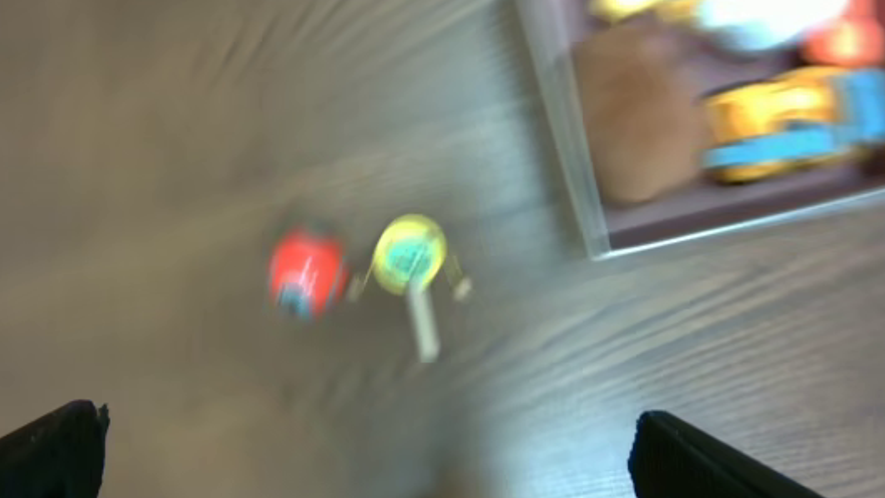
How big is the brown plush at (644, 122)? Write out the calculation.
Real span ≈ 10.2 cm
Edge pixels: (622, 23), (661, 192)
Span in the image = √((661 − 622)² + (192 − 23)²) = 173 px
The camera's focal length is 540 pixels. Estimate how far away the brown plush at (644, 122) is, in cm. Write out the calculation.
Distance = focal length × real span / span in the image = 540 × 10.2 / 173 = 31.8 cm
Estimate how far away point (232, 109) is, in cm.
43.1
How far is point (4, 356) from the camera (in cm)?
48.7
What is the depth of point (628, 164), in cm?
30.7
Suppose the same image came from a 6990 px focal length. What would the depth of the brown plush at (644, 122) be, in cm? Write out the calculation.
Distance = focal length × real span / span in the image = 6990 × 10.2 / 173 = 412.1 cm
